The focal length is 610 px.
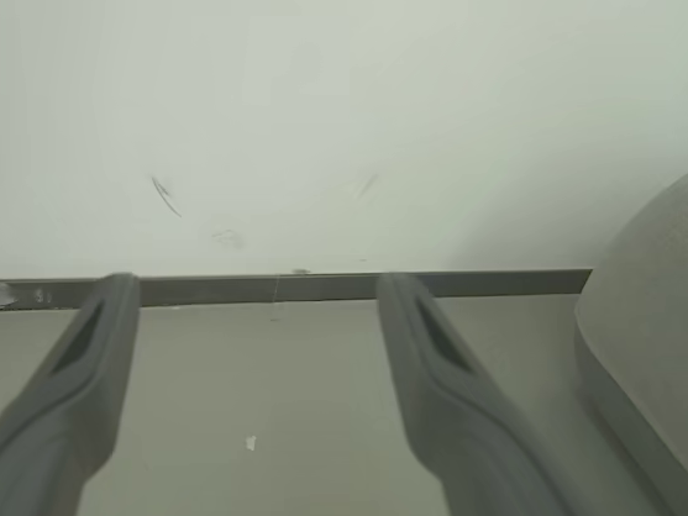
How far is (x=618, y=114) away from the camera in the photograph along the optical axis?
0.783 meters

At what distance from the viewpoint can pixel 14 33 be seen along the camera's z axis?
1.724ft

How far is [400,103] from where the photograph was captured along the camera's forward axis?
68.8cm

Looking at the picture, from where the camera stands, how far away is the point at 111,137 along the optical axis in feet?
2.023

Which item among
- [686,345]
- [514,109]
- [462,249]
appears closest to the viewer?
[686,345]

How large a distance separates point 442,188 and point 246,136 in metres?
0.267

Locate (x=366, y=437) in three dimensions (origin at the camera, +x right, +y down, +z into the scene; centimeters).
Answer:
(2.2, 19.1, 66.9)

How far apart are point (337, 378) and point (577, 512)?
67.1 cm

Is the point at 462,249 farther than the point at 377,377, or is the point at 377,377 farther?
the point at 462,249

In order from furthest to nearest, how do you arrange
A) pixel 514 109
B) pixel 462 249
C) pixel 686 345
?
1. pixel 462 249
2. pixel 514 109
3. pixel 686 345

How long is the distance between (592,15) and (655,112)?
0.184m

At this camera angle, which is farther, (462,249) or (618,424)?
(462,249)

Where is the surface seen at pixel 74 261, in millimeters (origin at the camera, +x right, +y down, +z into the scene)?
(-322, 5, 696)

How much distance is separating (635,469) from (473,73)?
0.464 meters

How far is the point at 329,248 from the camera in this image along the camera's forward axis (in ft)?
2.604

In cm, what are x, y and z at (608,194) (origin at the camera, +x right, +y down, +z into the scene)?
(36.0, -8.9, 86.8)

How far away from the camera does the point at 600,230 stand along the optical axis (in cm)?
90.7

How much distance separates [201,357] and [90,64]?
354mm

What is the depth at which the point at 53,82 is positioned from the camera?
0.563 m

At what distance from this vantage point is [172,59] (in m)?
0.586

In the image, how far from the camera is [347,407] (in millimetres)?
697

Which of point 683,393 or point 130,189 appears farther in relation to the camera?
point 130,189

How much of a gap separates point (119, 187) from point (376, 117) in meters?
0.303
